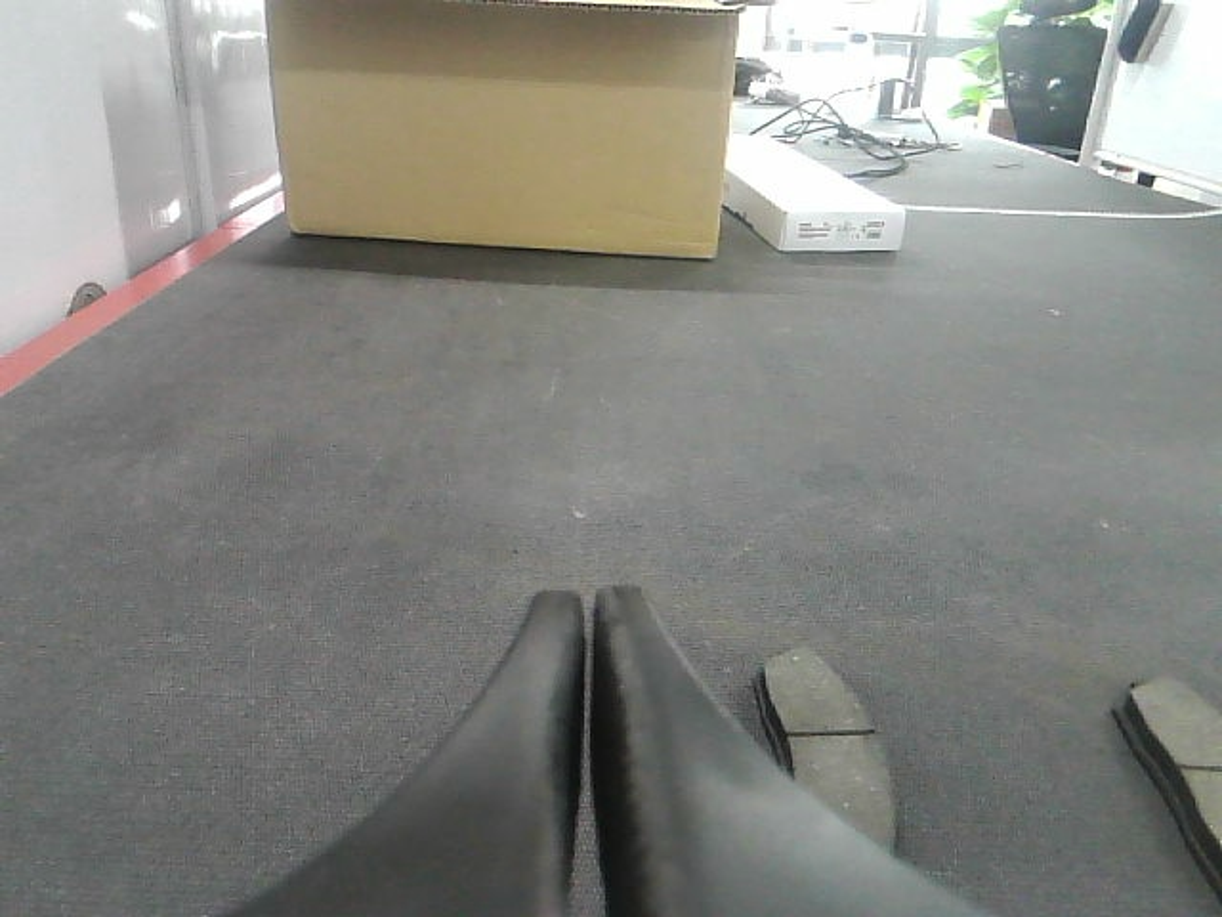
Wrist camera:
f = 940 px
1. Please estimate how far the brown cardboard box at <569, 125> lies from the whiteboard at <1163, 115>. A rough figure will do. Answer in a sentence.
The brown cardboard box at <569, 125> and the whiteboard at <1163, 115> sit about 115 centimetres from each other.
